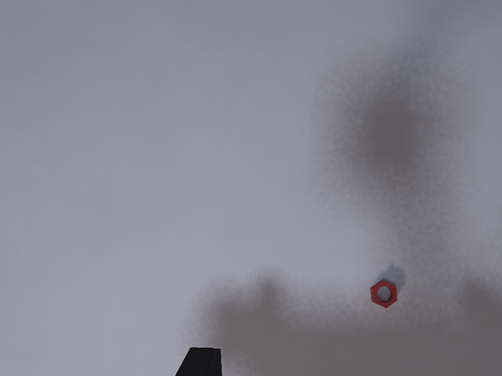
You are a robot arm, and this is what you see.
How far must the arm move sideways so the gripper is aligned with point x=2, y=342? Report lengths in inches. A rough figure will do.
5 inches left.
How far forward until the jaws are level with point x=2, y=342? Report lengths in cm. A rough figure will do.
6 centimetres.
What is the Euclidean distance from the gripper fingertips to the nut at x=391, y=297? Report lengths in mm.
80 millimetres.
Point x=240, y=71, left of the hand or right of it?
Left.
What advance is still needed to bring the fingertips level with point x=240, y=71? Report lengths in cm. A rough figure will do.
11 centimetres.
